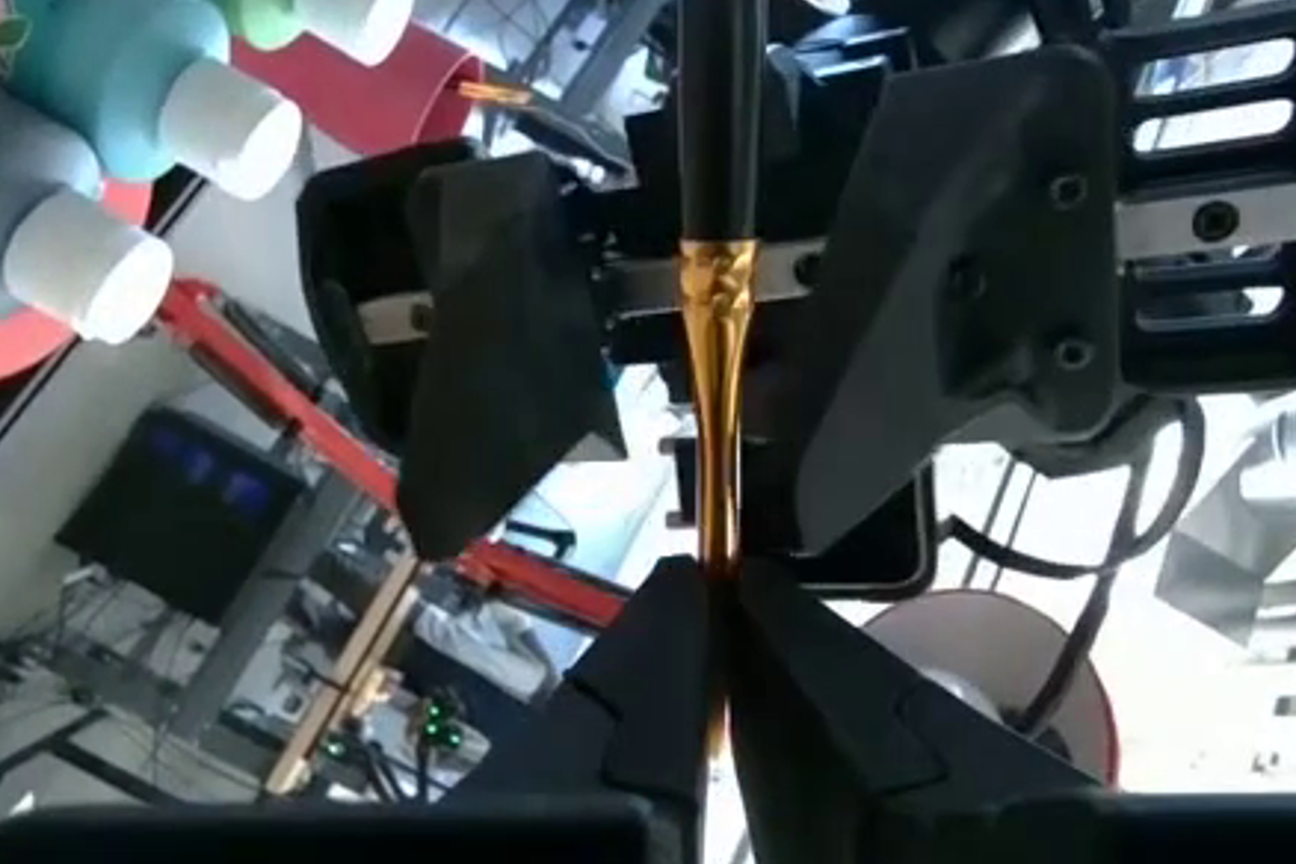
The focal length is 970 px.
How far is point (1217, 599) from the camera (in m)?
3.003
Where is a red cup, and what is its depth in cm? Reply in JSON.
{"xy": [389, 108], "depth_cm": 45.7}
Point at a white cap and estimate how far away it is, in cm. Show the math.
Pixel: (87, 267)
Opposite edges: (57, 318), (116, 219)
Size in pixels = sqrt((116 - 57)^2 + (318 - 219)^2) = 115 px
Actual size: about 2.4 cm
Depth = focal length * actual size / size in pixels = 970 * 2.4 / 115 = 20.2 cm
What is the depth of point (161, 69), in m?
0.222
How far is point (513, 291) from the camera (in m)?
0.139
